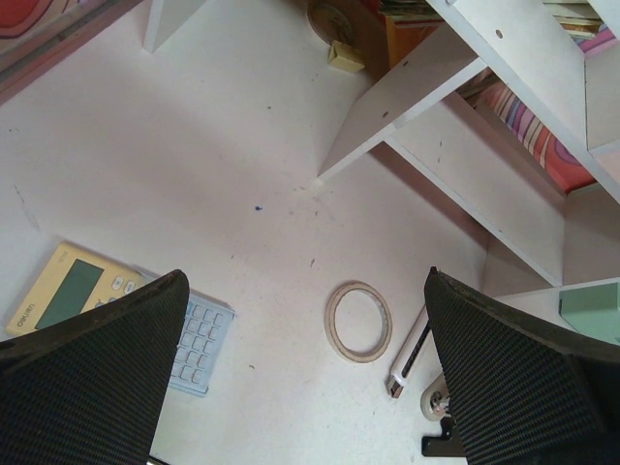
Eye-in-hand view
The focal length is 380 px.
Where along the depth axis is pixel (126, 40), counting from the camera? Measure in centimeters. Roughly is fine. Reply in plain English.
Pixel (126, 40) appears at a camera distance of 41 cm.
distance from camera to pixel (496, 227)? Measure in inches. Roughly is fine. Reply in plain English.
Measured from the camera, pixel (496, 227) is 17 in away.
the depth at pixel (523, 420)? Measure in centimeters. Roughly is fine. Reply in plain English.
Seen from the camera, pixel (523, 420) lies at a depth of 8 cm.
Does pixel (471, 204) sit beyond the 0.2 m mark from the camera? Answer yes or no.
Yes.
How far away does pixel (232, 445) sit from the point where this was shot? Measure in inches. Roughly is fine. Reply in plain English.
Along the camera's viewing axis, pixel (232, 445) is 14 in out.
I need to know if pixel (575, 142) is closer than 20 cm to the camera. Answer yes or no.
No.
